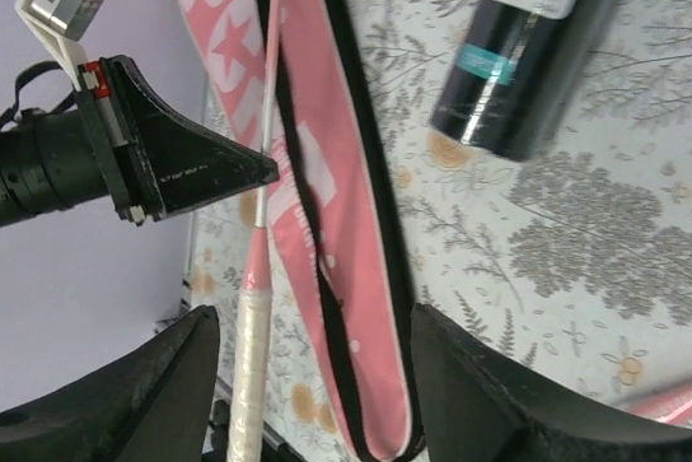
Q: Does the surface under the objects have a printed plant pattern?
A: Yes, it does.
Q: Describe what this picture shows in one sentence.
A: A black robotic gripper is next to the thin shaft of what looks like a racket with a pale wrapped handle, above a pink and black case and a dark cylinder on a surface with a plant pattern.
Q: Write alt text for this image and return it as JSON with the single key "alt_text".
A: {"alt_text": "Wrist-camera view of a black gripper beside a thin shaft with a pale handle, with a pink and black case and a dark cylinder on a botanical-print surface"}
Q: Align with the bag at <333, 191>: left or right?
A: right
